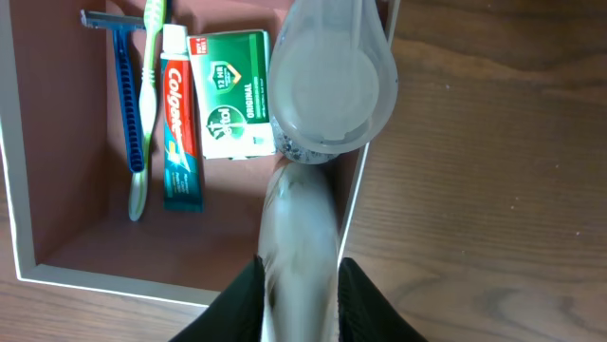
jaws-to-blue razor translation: 0.123 m to the left, 0.075 m up, 0.160 m forward
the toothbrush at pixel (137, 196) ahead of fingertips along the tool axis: 0.150 m
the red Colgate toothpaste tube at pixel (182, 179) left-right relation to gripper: left
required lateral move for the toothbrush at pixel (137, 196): left
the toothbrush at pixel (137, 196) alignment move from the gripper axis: 0.137 m to the left, 0.055 m down
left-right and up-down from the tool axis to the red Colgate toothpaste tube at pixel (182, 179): 0.097 m to the left, 0.040 m down
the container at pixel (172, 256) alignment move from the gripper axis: 0.097 m to the left, 0.084 m down
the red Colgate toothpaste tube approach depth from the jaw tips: 0.152 m
